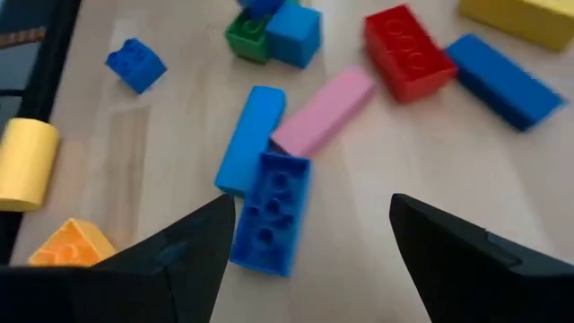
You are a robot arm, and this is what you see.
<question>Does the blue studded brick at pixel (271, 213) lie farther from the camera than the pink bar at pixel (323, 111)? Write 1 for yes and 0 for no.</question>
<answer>0</answer>
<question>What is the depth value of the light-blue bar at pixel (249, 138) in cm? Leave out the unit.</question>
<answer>18.6</answer>
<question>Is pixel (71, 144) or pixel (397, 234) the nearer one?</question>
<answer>pixel (397, 234)</answer>
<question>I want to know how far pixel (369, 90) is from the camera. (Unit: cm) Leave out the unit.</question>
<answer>19.0</answer>
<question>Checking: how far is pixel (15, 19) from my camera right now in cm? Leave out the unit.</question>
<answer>30.5</answer>
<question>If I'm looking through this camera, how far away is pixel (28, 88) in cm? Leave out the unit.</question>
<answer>25.6</answer>
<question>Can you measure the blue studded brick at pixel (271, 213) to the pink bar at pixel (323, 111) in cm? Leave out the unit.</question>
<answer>7.3</answer>
